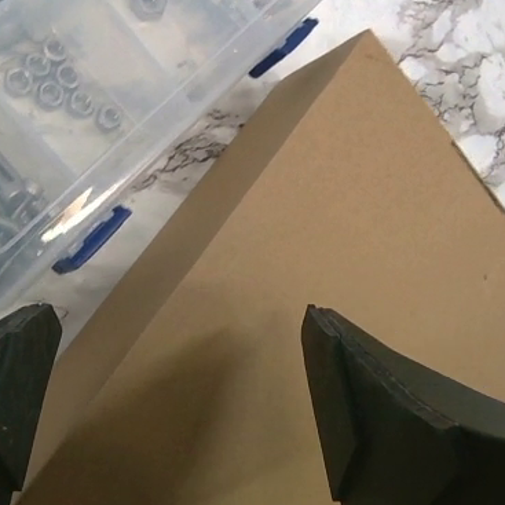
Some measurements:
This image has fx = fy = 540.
Q: If the gripper moves left in the camera's view, relative to the blue latch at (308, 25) is it heading toward it or away from it?
A: away from it
Q: Which edge of the image, left or right, is the blue latch closer to than the gripper is?
A: right
Q: To back away from the cardboard at (344, 204), should the gripper move toward the left or right side of the image?
A: left
Q: Which image direction, left or right, takes a centred tool away from the cardboard at (344, 204)?
A: left
